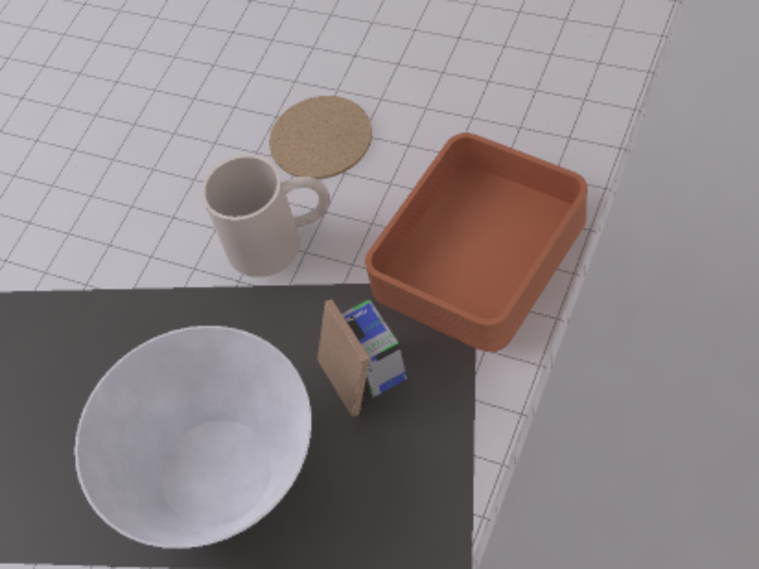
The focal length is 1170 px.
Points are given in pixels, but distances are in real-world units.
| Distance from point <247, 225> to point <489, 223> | 21.7 centimeters |
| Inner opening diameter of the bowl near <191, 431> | 18.4 centimeters |
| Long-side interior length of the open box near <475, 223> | 15.8 centimeters |
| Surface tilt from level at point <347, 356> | 73° |
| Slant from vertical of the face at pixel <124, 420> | 30° |
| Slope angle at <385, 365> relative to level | 90° |
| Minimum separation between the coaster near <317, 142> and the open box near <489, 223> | 8.4 centimeters |
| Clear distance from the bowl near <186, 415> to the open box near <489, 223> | 11.8 centimeters |
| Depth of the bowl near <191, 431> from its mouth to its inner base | 7.9 centimeters |
